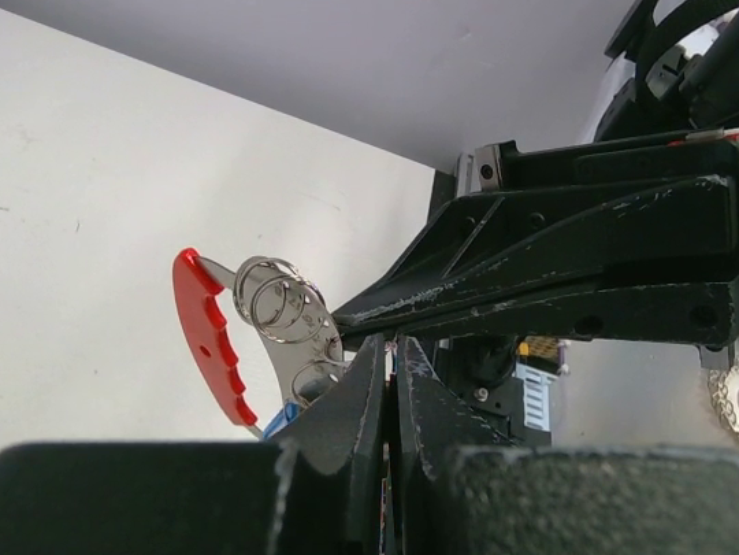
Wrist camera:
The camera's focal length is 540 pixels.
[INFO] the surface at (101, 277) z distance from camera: 51 cm
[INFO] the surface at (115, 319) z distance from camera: 49 cm
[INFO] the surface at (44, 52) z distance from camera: 66 cm
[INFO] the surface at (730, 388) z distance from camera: 64 cm
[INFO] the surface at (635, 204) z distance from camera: 16 cm
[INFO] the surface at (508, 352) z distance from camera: 56 cm
